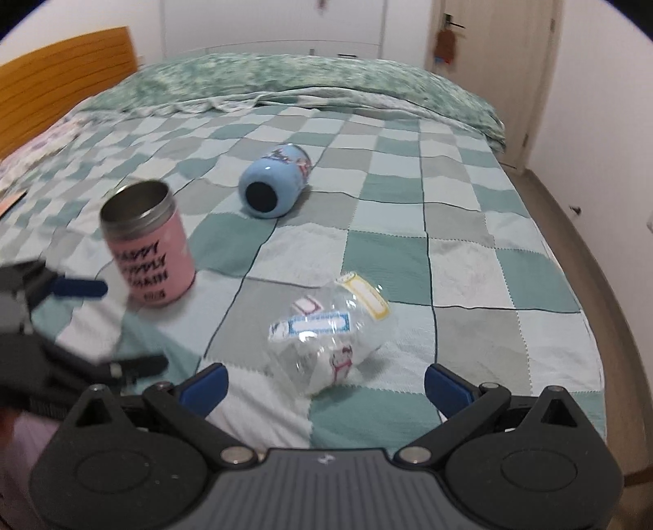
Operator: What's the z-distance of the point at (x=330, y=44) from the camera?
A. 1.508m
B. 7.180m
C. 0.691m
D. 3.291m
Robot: A. 1.508m
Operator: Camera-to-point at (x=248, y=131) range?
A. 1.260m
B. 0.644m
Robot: B. 0.644m
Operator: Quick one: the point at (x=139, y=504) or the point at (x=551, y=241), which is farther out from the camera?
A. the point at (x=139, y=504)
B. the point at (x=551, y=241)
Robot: B. the point at (x=551, y=241)
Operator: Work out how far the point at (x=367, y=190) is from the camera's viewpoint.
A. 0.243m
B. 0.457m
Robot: B. 0.457m
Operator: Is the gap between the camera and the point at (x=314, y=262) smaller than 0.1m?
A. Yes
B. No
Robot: B. No
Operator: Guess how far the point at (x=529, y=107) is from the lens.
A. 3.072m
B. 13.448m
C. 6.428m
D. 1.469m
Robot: D. 1.469m
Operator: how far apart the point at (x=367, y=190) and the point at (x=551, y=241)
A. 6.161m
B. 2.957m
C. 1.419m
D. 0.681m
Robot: C. 1.419m
